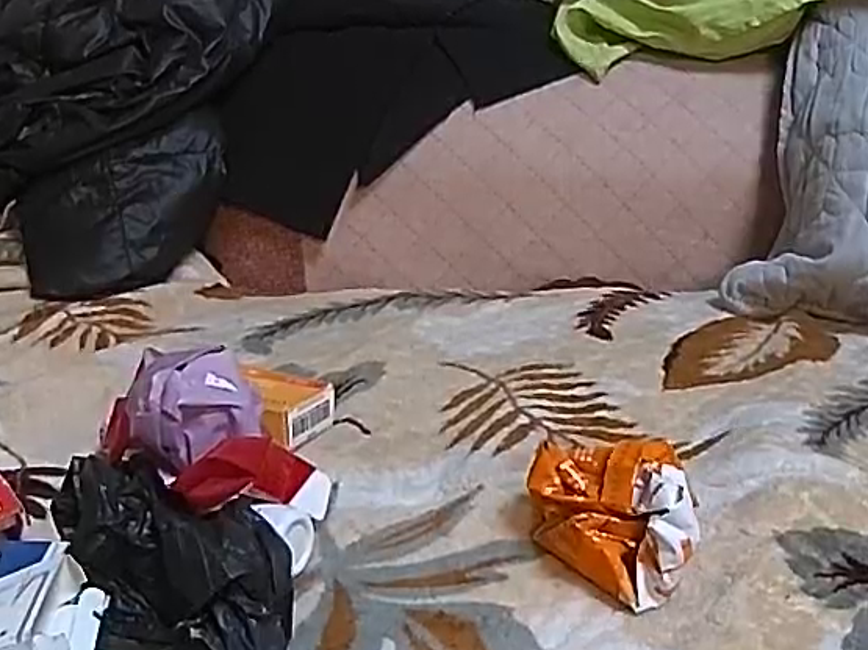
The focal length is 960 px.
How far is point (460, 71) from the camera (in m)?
0.747
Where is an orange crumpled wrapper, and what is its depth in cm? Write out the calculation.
Location: (616, 513)
Opposite edges: (610, 441), (614, 601)
Size in the image = sqrt((614 - 610)**2 + (601 - 441)**2) = 160 px
Real size ~ 6.5 cm
Distance = focal length * real size / size in the image = 960 * 6.5 / 160 = 39.0 cm
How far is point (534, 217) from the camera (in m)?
0.761
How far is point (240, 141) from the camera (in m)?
0.709
